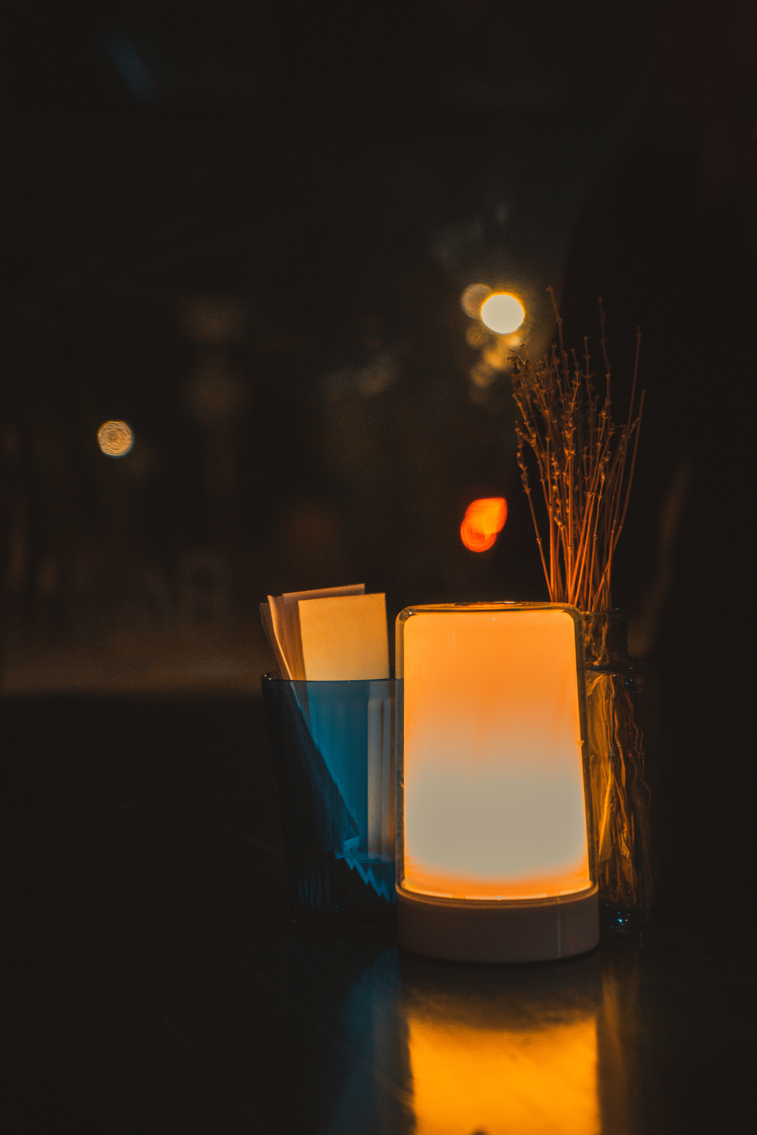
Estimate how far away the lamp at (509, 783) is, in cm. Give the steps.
Endpoints: (488, 604), (500, 962)
Actual size: about 17.7 cm
Apparent size = sqrt((500 - 488)^2 + (962 - 604)^2) = 358 px
Focal length: about 2080 px
Distance = focal length * actual size / apparent size = 2080 * 17.7 / 358 = 102.8 cm
